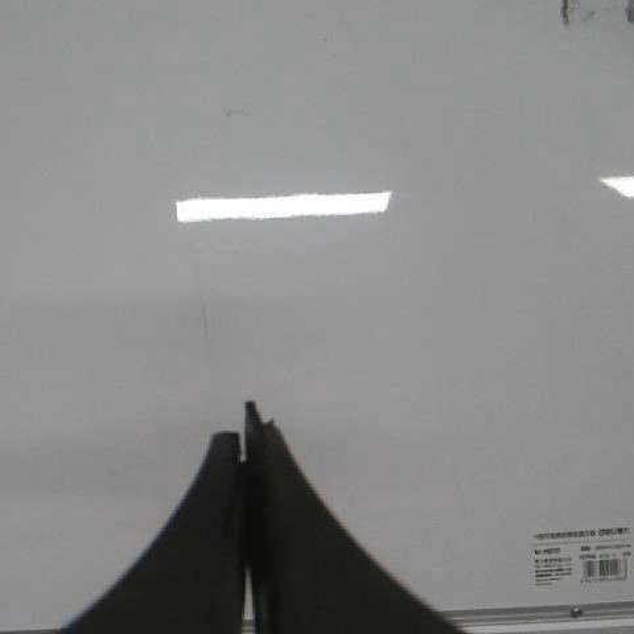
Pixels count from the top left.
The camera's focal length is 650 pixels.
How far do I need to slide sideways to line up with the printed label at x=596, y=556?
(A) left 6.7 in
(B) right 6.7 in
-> (B) right 6.7 in
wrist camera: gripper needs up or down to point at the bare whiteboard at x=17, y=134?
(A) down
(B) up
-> (B) up
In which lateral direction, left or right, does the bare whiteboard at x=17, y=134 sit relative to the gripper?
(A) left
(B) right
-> (A) left
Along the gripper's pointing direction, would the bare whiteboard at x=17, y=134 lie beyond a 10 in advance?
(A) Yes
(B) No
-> (B) No
